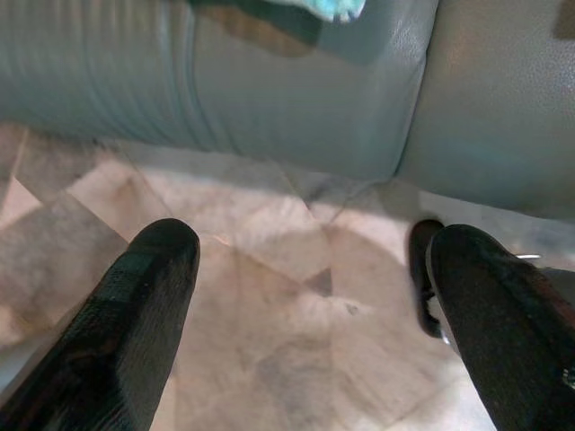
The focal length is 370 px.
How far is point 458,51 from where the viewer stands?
8.39 inches

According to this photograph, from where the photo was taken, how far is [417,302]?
63.7 centimetres

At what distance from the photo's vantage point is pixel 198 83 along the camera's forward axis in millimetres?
263

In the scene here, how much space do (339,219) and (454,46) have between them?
46.5cm

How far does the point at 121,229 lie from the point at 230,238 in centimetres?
24.9

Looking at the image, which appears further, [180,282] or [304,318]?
[304,318]

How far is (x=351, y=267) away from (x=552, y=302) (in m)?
0.608

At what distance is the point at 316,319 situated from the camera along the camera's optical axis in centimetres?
68.2

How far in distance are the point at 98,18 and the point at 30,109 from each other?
0.148 meters

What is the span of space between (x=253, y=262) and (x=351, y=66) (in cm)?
52.7

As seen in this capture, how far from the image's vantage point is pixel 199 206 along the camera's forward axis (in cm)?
73.0

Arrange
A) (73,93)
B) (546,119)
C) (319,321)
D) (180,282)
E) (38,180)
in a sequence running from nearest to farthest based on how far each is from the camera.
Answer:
(180,282) < (546,119) < (73,93) < (319,321) < (38,180)

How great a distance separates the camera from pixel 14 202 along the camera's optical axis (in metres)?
0.846

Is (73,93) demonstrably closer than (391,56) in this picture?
No

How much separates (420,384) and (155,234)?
679 mm

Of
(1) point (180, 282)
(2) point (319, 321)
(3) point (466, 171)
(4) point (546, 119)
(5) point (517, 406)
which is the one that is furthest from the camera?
(2) point (319, 321)

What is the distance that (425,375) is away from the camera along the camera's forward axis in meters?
0.640

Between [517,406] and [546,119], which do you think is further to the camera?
[546,119]

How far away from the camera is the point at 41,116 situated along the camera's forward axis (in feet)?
1.179

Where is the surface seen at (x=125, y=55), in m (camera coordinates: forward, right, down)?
(0.272, -0.121, -0.120)

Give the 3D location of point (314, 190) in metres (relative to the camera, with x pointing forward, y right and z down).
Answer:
(0.674, 0.049, -0.046)

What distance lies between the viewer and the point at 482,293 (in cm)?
7.7

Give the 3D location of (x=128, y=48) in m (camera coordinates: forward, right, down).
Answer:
(0.269, -0.117, -0.124)
